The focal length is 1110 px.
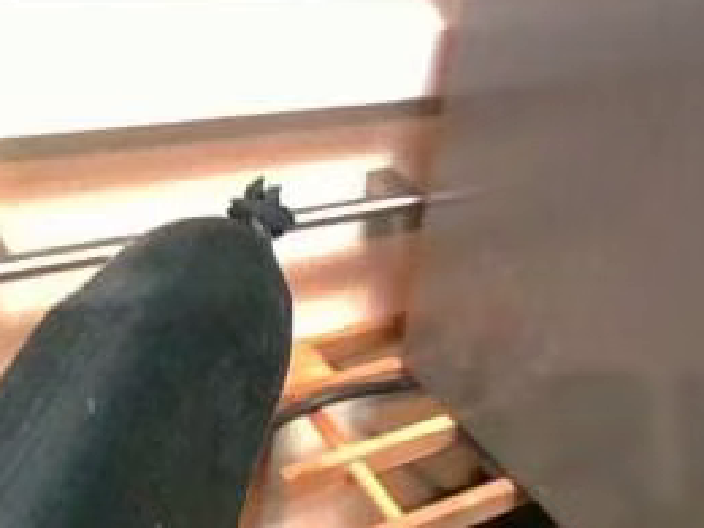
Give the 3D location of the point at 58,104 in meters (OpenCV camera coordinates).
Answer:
(-0.105, -0.059, 0.420)

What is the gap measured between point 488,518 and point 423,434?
1.93 inches

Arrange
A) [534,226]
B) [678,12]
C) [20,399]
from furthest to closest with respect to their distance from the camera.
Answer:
[534,226], [678,12], [20,399]

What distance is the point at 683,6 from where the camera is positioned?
0.353 meters

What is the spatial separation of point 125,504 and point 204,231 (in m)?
0.029

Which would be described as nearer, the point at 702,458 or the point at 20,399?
the point at 20,399

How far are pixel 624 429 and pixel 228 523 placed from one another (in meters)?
0.355

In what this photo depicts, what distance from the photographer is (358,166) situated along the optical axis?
49.6 cm

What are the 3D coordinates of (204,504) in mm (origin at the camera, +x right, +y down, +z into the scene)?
(-10, 17, 83)

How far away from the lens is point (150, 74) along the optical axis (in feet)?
1.403

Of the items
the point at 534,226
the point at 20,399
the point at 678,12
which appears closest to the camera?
the point at 20,399

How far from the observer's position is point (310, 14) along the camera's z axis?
0.442 meters

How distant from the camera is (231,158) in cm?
46.8

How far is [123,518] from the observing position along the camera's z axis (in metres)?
0.071

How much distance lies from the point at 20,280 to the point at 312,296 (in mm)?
132

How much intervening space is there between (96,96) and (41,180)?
0.039 metres

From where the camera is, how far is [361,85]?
18.43 inches

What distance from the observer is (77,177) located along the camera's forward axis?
17.48 inches

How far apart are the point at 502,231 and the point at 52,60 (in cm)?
18.8

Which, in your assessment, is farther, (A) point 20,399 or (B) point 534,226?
(B) point 534,226

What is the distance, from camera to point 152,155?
45.4 cm

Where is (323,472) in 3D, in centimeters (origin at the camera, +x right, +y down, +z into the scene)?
(-1.0, 9.0, 50.2)
